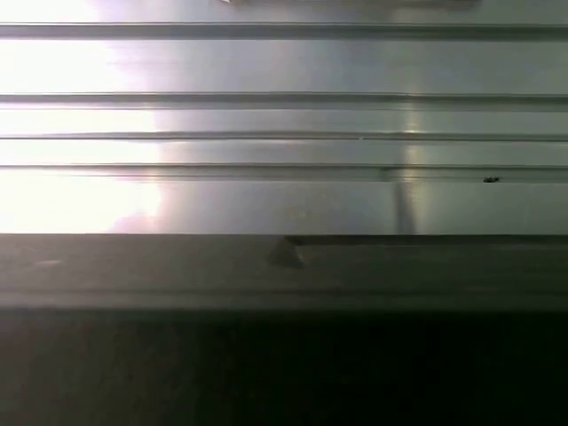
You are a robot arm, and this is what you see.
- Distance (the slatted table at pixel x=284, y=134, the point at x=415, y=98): 0.076 metres
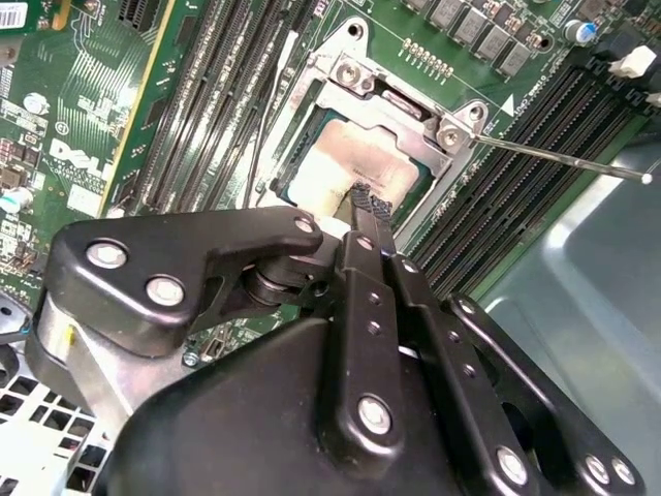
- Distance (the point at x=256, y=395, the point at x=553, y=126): 0.155 metres
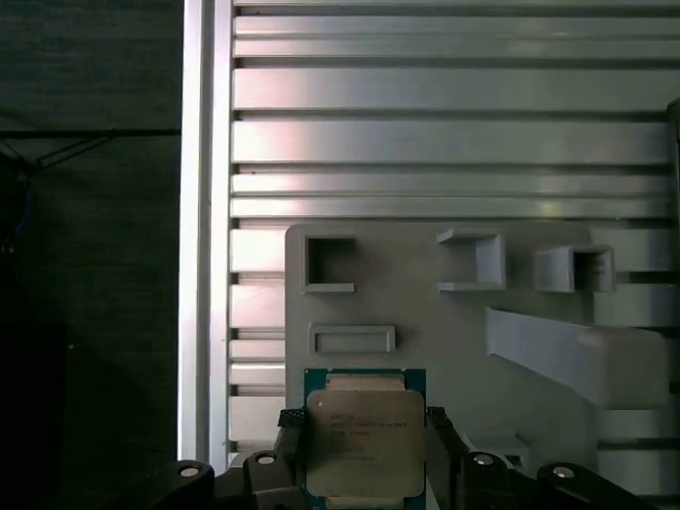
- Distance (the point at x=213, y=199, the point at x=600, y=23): 0.316 metres
